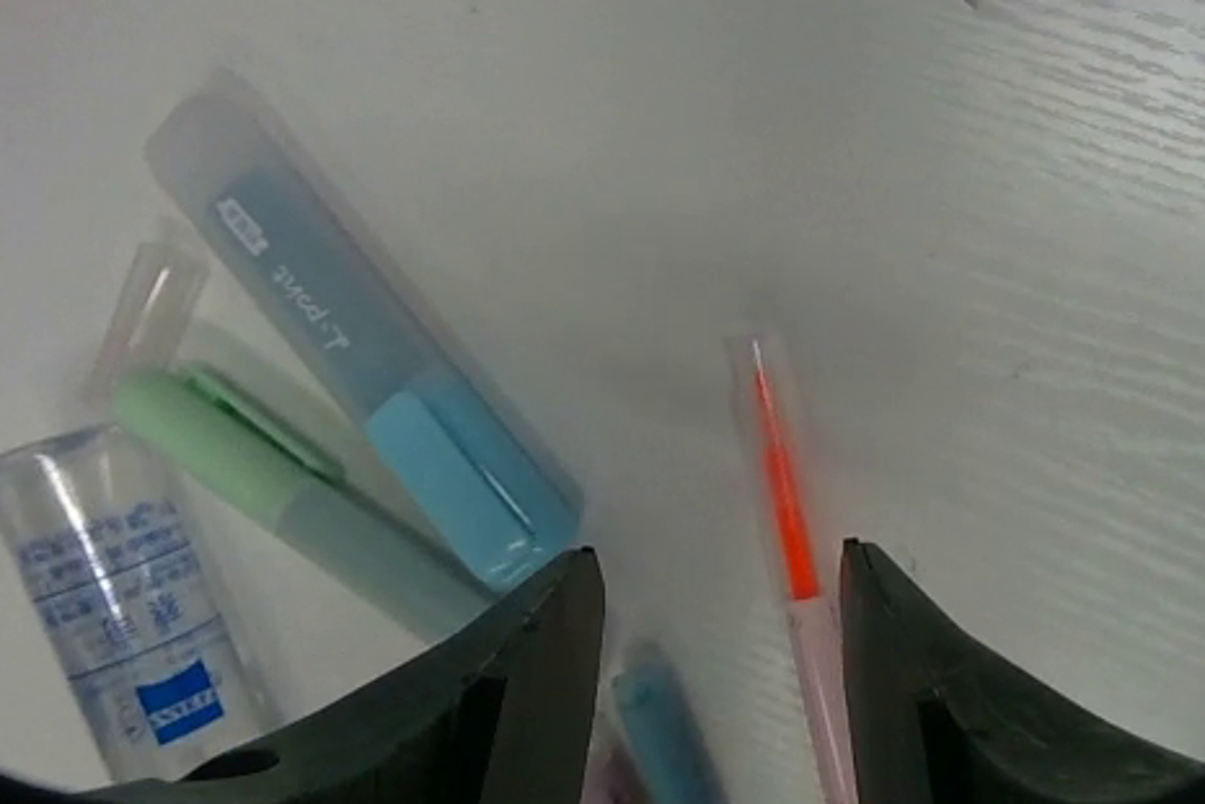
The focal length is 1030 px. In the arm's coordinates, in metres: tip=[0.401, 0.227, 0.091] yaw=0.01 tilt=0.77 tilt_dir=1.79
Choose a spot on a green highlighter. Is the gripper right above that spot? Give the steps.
Green highlighter: at (195, 414)
Where the gripper would land: (784, 498)
Error right in the picture ≈ -0.120 m
Error up in the picture ≈ 0.017 m
Picture right, in the arm's axes = (cos(yaw), sin(yaw)) = (cos(0.01), sin(0.01)) = (1.000, 0.010)
Picture up, in the arm's axes = (-sin(yaw), cos(yaw)) = (-0.010, 1.000)
Move = error right × picture right + error up × picture up = -0.120 × (1.000, 0.010) + 0.017 × (-0.010, 1.000) = (-0.120, 0.016) m
Goal = tip + move = (0.401, 0.227) + (-0.120, 0.016) = (0.281, 0.243) m
Length of the move = √((-0.120)² + 0.016²) = 0.121 m
Lined up (within 0.02 m)? 0.121 ≥ 0.02, so no
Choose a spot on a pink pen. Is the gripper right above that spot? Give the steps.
Pink pen: at (614, 800)
Where the gripper would land: (784, 498)
Error right in the picture ≈ -0.039 m
Error up in the picture ≈ -0.068 m
Picture right, in the arm's axes = (cos(yaw), sin(yaw)) = (cos(0.01), sin(0.01)) = (1.000, 0.010)
Picture up, in the arm's axes = (-sin(yaw), cos(yaw)) = (-0.010, 1.000)
Move = error right × picture right + error up × picture up = -0.039 × (1.000, 0.010) + (-0.068) × (-0.010, 1.000) = (-0.038, -0.068) m
Goal = tip + move = (0.401, 0.227) + (-0.038, -0.068) = (0.363, 0.159) m
Length of the move = √((-0.038)² + (-0.068)²) = 0.078 m
Lined up (within 0.02 m)? 0.078 ≥ 0.02, so no
